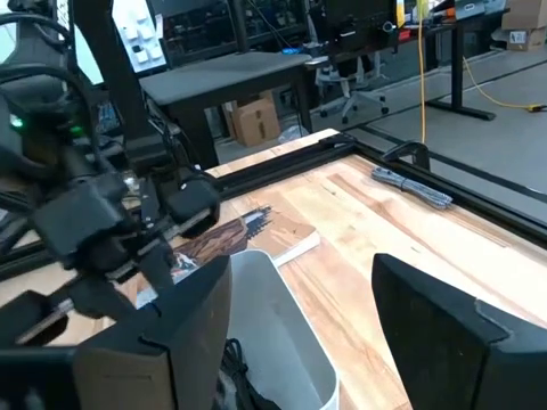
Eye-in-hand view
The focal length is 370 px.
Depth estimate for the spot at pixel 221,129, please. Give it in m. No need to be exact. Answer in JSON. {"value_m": 3.56}
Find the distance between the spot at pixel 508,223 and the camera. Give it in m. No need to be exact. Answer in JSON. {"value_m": 0.46}
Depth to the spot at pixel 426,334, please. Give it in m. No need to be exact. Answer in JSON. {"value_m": 0.08}
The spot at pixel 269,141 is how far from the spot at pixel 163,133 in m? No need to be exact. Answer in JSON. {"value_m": 2.75}
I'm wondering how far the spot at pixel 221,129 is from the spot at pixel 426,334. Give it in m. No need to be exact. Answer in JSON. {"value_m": 3.60}
